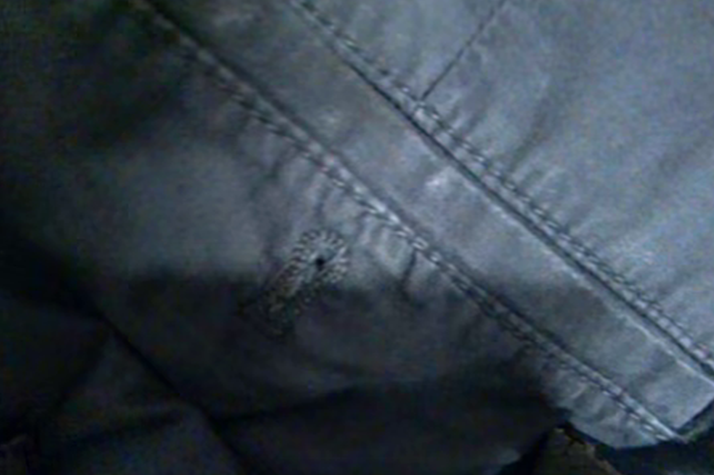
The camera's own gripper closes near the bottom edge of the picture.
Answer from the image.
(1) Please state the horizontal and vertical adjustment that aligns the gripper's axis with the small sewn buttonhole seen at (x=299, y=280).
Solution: 0.3 cm to the right, then 2.7 cm up
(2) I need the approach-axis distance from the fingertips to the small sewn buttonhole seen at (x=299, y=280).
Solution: Around 1.9 cm
